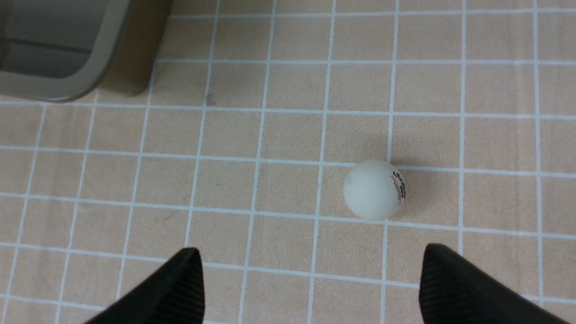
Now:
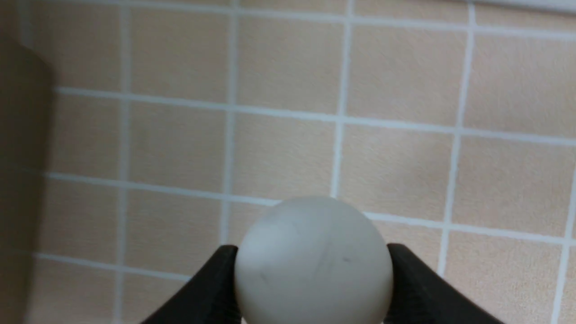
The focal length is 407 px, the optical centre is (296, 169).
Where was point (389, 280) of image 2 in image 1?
on the gripper
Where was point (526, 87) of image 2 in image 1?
out of view
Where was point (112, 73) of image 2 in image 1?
out of view
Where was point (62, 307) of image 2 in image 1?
[185, 40]
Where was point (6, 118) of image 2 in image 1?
out of view
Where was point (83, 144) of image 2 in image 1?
out of view
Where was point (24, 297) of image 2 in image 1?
[164, 37]
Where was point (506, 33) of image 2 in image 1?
out of view
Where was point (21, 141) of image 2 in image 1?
out of view
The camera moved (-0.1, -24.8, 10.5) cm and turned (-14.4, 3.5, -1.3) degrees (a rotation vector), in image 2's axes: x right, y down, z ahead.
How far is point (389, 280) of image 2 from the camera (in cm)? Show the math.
Same point in image 1: it moves with the camera, so can't triangulate
Depth ≈ 9.7 cm
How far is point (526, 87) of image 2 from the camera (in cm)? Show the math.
Same point in image 1: out of view, so can't triangulate
Depth ≈ 15.3 cm
